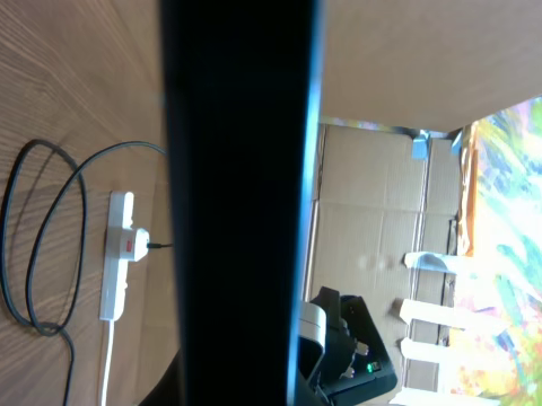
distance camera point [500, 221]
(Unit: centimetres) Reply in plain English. The z-distance from the camera to point [500, 221] is 108.7 cm.
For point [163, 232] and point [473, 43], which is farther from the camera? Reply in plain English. Seen from the camera, of point [163, 232] and point [473, 43] the further one is point [163, 232].
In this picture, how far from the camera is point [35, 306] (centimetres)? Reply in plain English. From where the picture was taken, point [35, 306] is about 33.7 cm away.
